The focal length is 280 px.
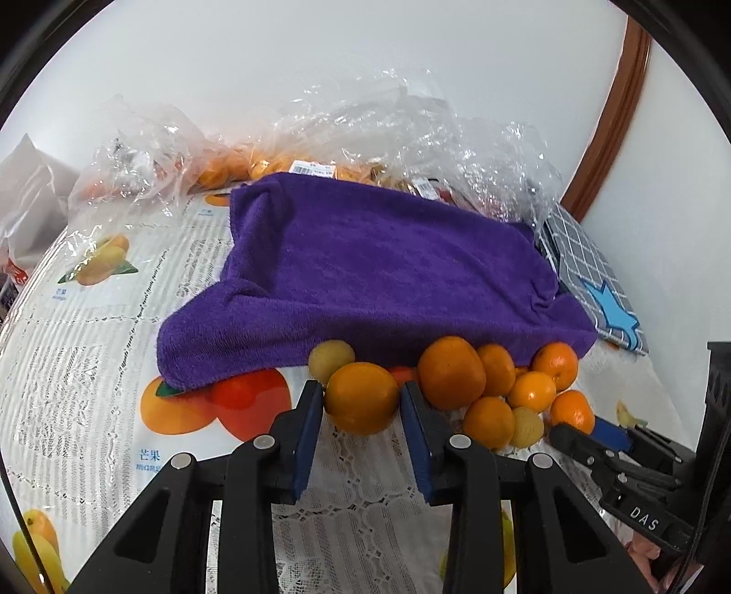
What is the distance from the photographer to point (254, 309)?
131 mm

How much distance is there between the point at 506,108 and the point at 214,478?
0.619 m

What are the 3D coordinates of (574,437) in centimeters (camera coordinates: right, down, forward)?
(13.5, 7.7, 12.8)

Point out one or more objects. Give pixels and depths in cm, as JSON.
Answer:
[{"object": "orange", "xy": [362, 396], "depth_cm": 11.1}, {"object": "purple towel", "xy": [384, 270], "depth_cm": 23.7}]

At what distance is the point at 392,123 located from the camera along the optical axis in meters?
0.345

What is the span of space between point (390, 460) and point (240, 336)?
9.9 centimetres

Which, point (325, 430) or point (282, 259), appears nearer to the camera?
point (325, 430)

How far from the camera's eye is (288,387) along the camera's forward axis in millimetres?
147

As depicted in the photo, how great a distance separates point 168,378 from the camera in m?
0.119

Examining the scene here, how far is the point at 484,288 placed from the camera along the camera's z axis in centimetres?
26.2

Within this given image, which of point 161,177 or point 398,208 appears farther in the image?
point 398,208

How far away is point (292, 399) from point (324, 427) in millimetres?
23

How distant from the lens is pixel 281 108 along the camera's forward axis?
305 millimetres

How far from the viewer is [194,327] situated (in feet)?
0.401

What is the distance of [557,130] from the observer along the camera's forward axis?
1.320ft

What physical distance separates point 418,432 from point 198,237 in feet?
0.774

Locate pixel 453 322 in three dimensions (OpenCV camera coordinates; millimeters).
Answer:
(55, 3, 161)
